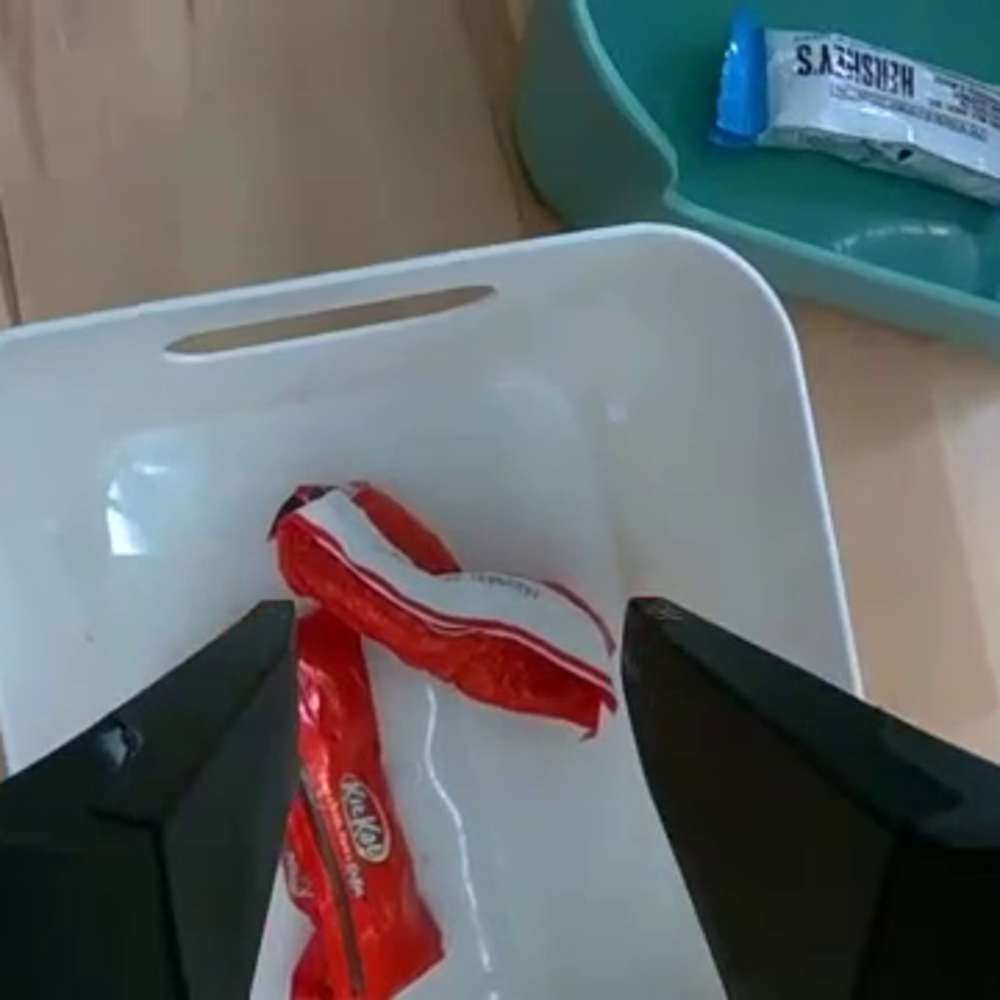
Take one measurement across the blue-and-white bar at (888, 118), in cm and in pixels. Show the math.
True span ≈ 2.6 cm
Edge pixels: (876, 171), (903, 55)
Span in the image = sqrt((903 - 876)^2 + (171 - 55)^2) = 119 px
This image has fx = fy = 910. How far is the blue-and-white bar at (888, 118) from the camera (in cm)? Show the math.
Depth = focal length * true span / span in the image = 910 * 2.6 / 119 = 19.9 cm
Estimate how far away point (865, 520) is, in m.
0.230
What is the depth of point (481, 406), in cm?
21.2
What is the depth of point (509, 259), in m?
0.138
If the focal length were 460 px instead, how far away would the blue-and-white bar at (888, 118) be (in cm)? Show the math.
Depth = focal length * true span / span in the image = 460 * 2.6 / 119 = 10.1 cm
